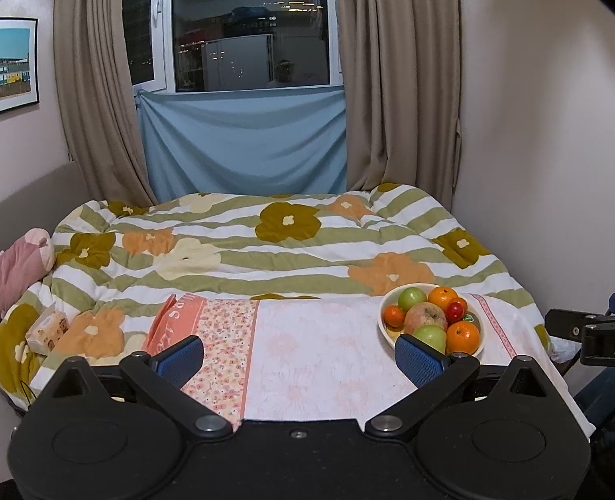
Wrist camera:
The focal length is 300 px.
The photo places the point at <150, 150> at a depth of 1.50 metres.
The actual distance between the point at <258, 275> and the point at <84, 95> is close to 1.39 metres.
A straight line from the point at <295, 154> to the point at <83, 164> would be 1.26 metres long.
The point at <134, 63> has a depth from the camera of 1.24 metres.
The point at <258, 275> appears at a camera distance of 0.96 metres.
